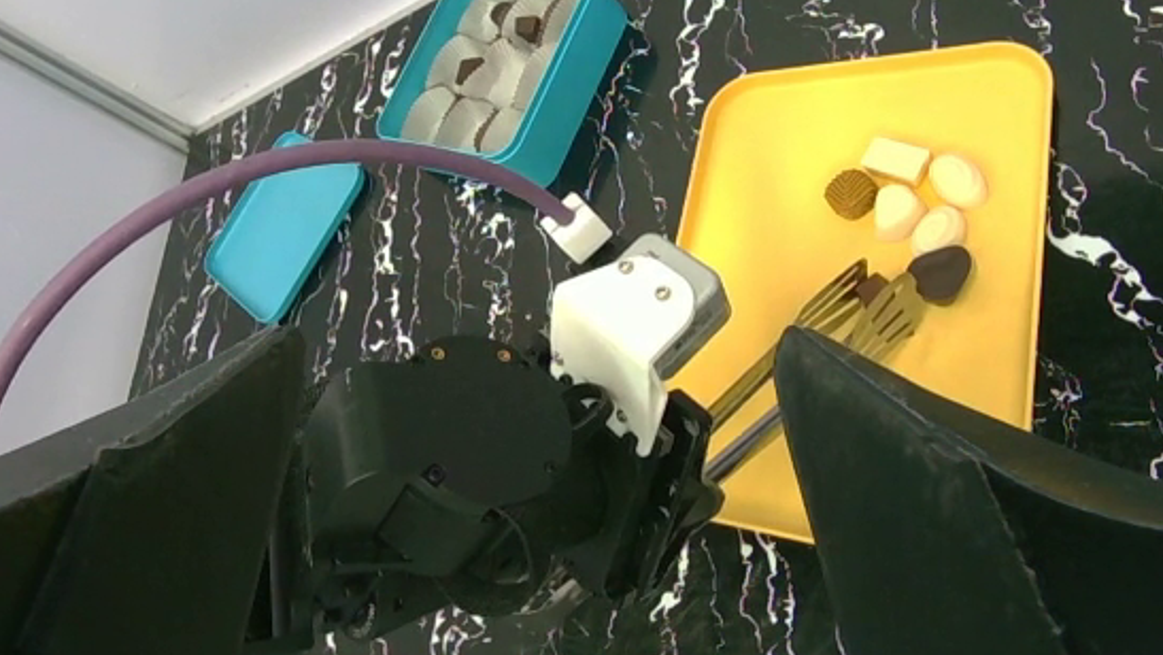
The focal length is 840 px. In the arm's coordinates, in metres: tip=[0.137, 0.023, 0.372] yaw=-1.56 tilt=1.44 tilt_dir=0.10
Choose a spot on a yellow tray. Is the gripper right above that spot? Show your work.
Yellow tray: at (772, 192)
Where the gripper would land: (976, 588)
Offset right in the picture ≈ -0.062 m
Offset up in the picture ≈ 0.254 m
Picture right, in the arm's axes = (cos(yaw), sin(yaw)) = (cos(-1.56), sin(-1.56)) = (0.011, -1.000)
Picture up, in the arm's axes = (-sin(yaw), cos(yaw)) = (1.000, 0.011)
Move = offset right × picture right + offset up × picture up = -0.062 × (0.011, -1.000) + 0.254 × (1.000, 0.011) = (0.253, 0.065) m
Goal = tip + move = (0.137, 0.023) + (0.253, 0.065) = (0.390, 0.088) m
Distance to move = √(0.253² + 0.065²) = 0.261 m
Lined up (within 0.02 m)? 0.261 ≥ 0.02, so no
